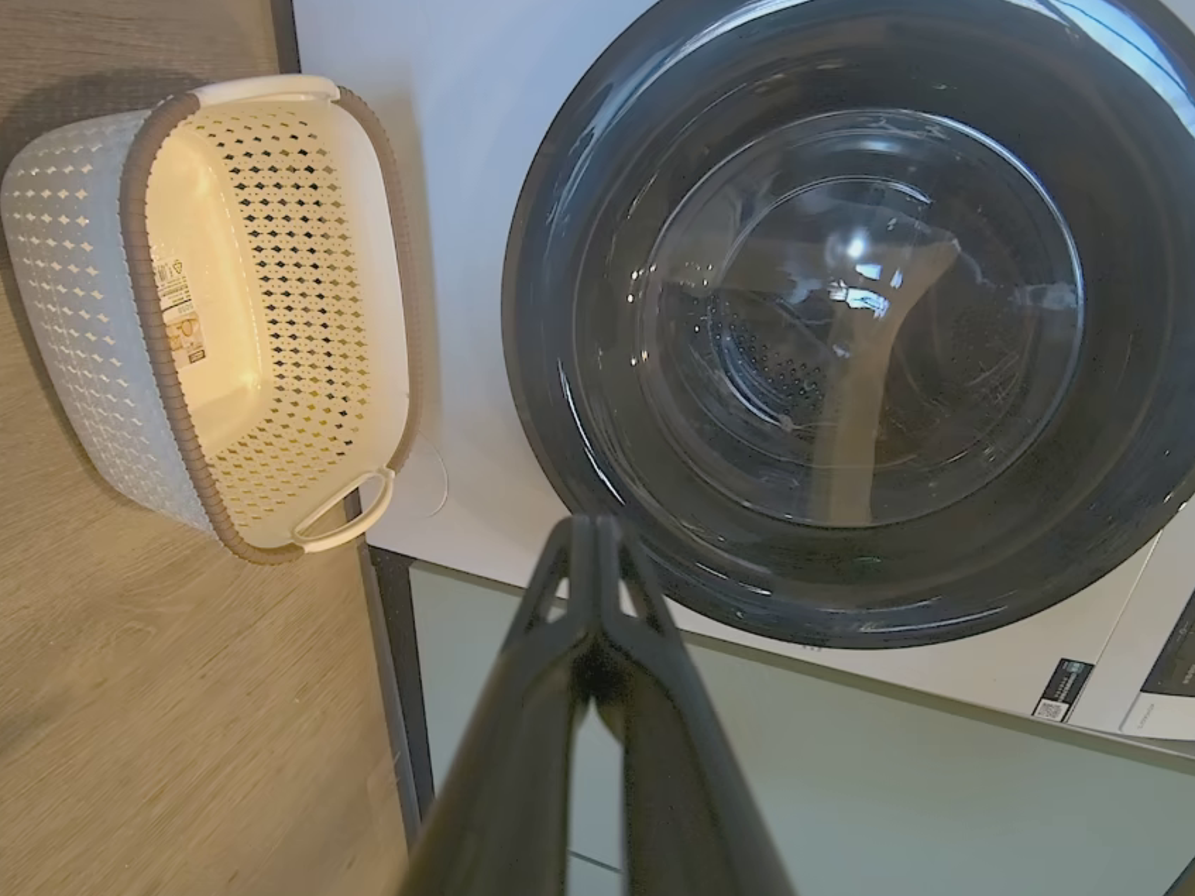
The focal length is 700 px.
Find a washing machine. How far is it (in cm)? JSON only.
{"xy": [957, 265], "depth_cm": 49.1}
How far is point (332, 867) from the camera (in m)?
0.923
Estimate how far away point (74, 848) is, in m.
0.532
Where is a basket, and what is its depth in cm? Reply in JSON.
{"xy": [203, 237], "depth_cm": 56.0}
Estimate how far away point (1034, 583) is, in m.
0.498
